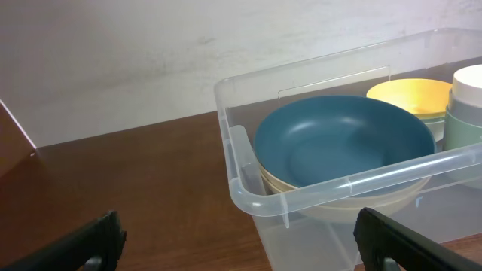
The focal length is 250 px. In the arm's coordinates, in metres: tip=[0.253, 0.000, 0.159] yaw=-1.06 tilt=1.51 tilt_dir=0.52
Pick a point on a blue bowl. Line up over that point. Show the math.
Blue bowl: at (328, 138)
Where the gripper would land: below the picture
Offset right in the picture ≈ 0.110 m
Offset up in the picture ≈ 0.256 m
Picture right, in the arm's axes = (cos(yaw), sin(yaw)) = (cos(-1.06), sin(-1.06)) = (0.489, -0.872)
Picture up, in the arm's axes = (-sin(yaw), cos(yaw)) = (0.872, 0.489)
Move = offset right × picture right + offset up × picture up = 0.110 × (0.489, -0.872) + 0.256 × (0.872, 0.489) = (0.277, 0.029) m
Goal = tip + move = (0.253, 0.000) + (0.277, 0.029) = (0.530, 0.029) m
Distance to move = √(0.277² + 0.029²) = 0.279 m
Already lined up (within 0.02 m)? 0.279 ≥ 0.02, so no
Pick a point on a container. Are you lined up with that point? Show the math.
Container: at (309, 243)
Where the gripper would land: below the picture
Offset right in the picture ≈ 0.043 m
Offset up in the picture ≈ 0.103 m
Picture right, in the arm's axes = (cos(yaw), sin(yaw)) = (cos(-1.06), sin(-1.06)) = (0.489, -0.872)
Picture up, in the arm's axes = (-sin(yaw), cos(yaw)) = (0.872, 0.489)
Move = offset right × picture right + offset up × picture up = 0.043 × (0.489, -0.872) + 0.103 × (0.872, 0.489) = (0.111, 0.013) m
Goal = tip + move = (0.253, 0.000) + (0.111, 0.013) = (0.364, 0.013) m
Distance to move = √(0.111² + 0.013²) = 0.112 m
Lined up (within 0.02 m)? 0.112 ≥ 0.02, so no
